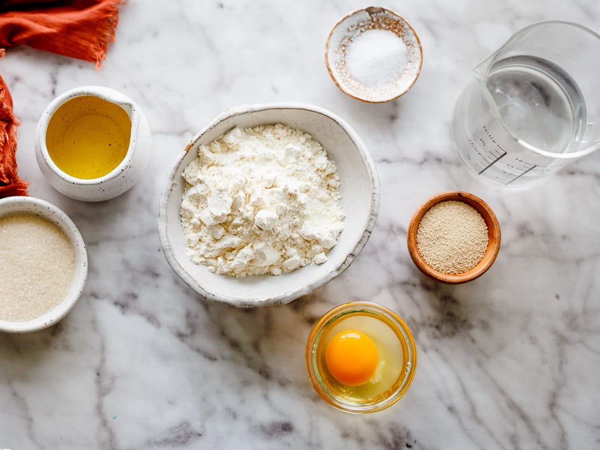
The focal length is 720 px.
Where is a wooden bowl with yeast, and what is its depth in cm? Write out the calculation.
Pixel: (454, 237)
Edges: (415, 264), (491, 210)
Size in pixels = sqrt((491 - 415)^2 + (264 - 210)^2) = 93 px
Actual size: about 7.4 cm
Depth = focal length * actual size / size in pixels = 720 * 7.4 / 93 = 57.3 cm
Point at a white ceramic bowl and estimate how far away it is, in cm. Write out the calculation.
Pixel: (350, 203)
Edges: (182, 277), (361, 143)
Size in pixels = sqrt((361 - 182)^2 + (277 - 143)^2) = 224 px
Actual size: about 16.9 cm
Depth = focal length * actual size / size in pixels = 720 * 16.9 / 224 = 54.3 cm
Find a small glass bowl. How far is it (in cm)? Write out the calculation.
Pixel: (321, 347)
Edges: (318, 322), (402, 394)
Size in pixels = sqrt((402 - 318)^2 + (394 - 322)^2) = 111 px
Actual size: about 8.8 cm
Depth = focal length * actual size / size in pixels = 720 * 8.8 / 111 = 57.1 cm
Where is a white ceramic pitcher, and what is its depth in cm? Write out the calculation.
Pixel: (114, 175)
Edges: (47, 180), (145, 120)
Size in pixels = sqrt((145 - 47)^2 + (180 - 120)^2) = 115 px
Actual size: about 8.7 cm
Depth = focal length * actual size / size in pixels = 720 * 8.7 / 115 = 54.5 cm
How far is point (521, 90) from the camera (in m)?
0.578
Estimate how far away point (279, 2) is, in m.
0.614
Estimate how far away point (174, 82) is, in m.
0.611
